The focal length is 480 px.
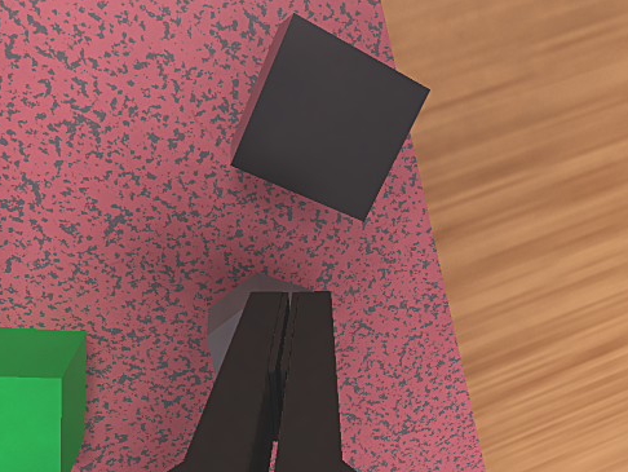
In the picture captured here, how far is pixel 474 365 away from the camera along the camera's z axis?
0.177 metres

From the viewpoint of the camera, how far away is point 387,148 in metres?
0.107

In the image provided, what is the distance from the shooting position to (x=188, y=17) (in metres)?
0.122

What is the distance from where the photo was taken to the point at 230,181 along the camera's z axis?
137 millimetres

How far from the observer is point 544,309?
0.570ft

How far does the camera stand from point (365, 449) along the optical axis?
0.585 feet

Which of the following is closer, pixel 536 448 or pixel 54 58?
pixel 54 58

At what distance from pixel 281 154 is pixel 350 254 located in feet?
0.182

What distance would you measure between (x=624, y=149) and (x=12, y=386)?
0.195 metres

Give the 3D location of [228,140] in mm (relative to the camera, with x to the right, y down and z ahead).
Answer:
(-23, -26, 133)

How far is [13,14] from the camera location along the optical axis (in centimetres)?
11.7

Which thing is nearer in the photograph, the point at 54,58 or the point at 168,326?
the point at 54,58

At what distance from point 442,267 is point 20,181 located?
12.6 centimetres

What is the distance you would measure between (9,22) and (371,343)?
13.3 centimetres

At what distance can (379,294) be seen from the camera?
15.7 cm

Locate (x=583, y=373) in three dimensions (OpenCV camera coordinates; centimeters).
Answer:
(11.1, 5.6, 18.8)
